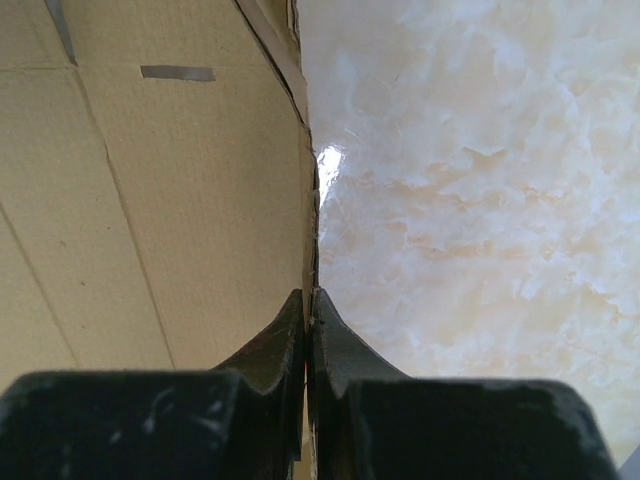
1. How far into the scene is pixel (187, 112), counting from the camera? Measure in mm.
173 millimetres.
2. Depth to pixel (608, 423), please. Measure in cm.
Depth: 33.3 centimetres.
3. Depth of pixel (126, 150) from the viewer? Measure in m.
Approximately 0.177 metres.
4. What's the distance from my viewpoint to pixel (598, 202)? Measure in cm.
25.0 centimetres, roughly.
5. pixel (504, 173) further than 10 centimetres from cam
yes
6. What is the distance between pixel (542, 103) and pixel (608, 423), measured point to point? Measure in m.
Close to 0.287 metres.
